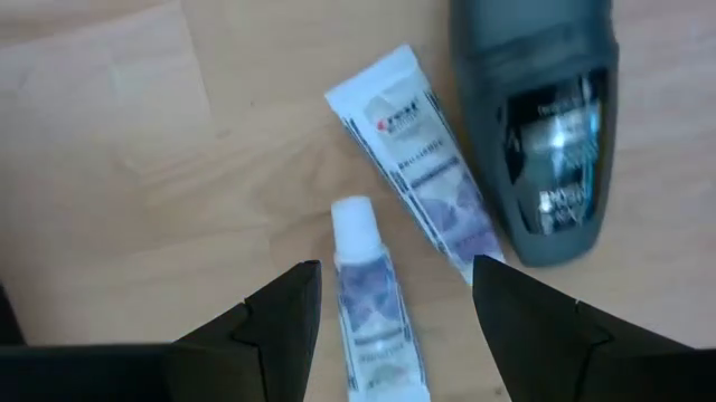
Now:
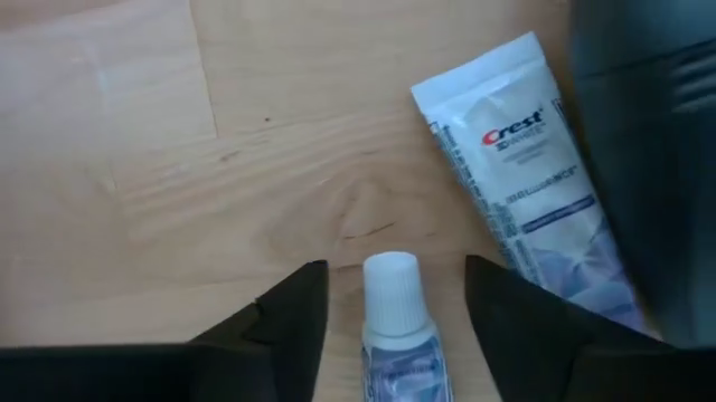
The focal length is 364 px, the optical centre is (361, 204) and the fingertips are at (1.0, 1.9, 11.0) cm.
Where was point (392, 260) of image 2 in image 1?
[352, 203]
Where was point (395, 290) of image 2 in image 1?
[356, 223]
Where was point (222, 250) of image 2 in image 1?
[224, 208]
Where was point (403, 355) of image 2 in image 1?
[363, 268]
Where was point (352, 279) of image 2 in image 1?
[325, 222]
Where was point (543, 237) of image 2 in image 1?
[425, 190]
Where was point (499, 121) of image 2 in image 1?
[388, 111]
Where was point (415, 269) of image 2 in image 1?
[369, 207]
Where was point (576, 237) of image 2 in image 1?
[448, 186]
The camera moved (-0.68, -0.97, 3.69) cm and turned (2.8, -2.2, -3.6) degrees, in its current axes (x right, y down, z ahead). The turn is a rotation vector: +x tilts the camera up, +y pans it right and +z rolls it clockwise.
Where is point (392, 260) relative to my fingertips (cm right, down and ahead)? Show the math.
In image 1: (352, 203)
Lens distortion: small
Corrected for the turn = (352, 203) rotated by (-2.8, 2.2, 3.6) degrees = (365, 221)
Shift in y = 221 - 260 = -39 px
Pixels from centre = 221 - 204 = 17 px
Depth = (focal length · move down - pixels from centre · move ahead) / shift = (364 · (-0.97) - 17 · 3.69) / (-39) = (-353.08 - 62.73) / (-39) = -415.81 / (-39) = 10.7 cm
Right of the camera = (x - centre x) · depth / focal length = (392 - 361) · 10.7 / 364 = 0.9 cm
Down from the camera = (y - centre y) · depth / focal length = (260 - 204) · 10.7 / 364 = 1.6 cm
Offset = (right, down, depth) - fingertips = (0.9, 1.6, 10.7) - (1.0, 1.9, 11.0) = (-0.1, -0.3, -0.3) cm
Would closing now pinch that exact spot? yes
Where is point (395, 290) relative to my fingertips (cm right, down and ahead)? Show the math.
In image 1: (356, 223)
Lens distortion: small
Corrected for the turn = (356, 223) rotated by (-2.8, 2.2, 3.6) degrees = (368, 241)
Shift in y = 241 - 290 = -49 px
Pixels from centre = 241 - 204 = 37 px
Depth = (focal length · move down - pixels from centre · move ahead) / shift = (364 · (-0.97) - 37 · 3.69) / (-49) = (-353.08 - 136.53) / (-49) = -489.61 / (-49) = 10.0 cm
Right of the camera = (x - centre x) · depth / focal length = (395 - 361) · 10.0 / 364 = 0.9 cm
Down from the camera = (y - centre y) · depth / focal length = (290 - 204) · 10.0 / 364 = 2.4 cm
Offset = (right, down, depth) - fingertips = (0.9, 2.4, 10.0) - (1.0, 1.9, 11.0) = (-0.1, 0.5, -1.0) cm
Would closing now pinch that exact spot? yes
